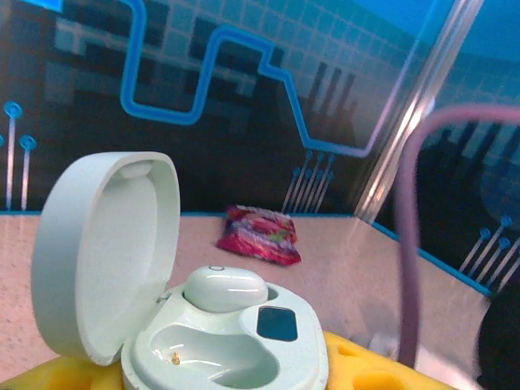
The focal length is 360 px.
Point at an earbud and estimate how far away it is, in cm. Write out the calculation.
Pixel: (214, 288)
Edge pixels: (184, 289), (266, 289)
Apparent size = 266 - 184 = 82 px
Actual size ~ 2.0 cm
Depth = focal length * actual size / apparent size = 360 * 2.0 / 82 = 8.8 cm
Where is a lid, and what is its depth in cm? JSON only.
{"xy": [104, 251], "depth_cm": 7.5}
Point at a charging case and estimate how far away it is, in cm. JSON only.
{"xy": [235, 378], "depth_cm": 6.6}
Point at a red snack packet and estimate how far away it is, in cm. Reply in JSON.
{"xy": [260, 233], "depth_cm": 53.6}
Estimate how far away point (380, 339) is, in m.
0.445
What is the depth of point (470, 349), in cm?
48.4
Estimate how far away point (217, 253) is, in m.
0.527
